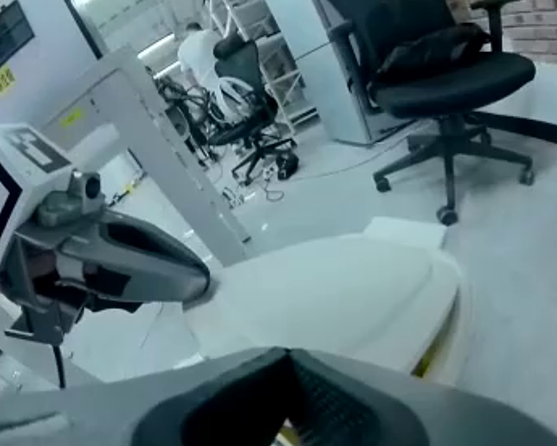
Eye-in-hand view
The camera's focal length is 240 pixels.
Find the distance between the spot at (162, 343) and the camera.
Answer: Around 93.7 centimetres.
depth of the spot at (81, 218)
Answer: Around 16.5 centimetres.
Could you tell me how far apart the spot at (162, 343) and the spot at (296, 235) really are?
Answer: Around 76.9 centimetres.
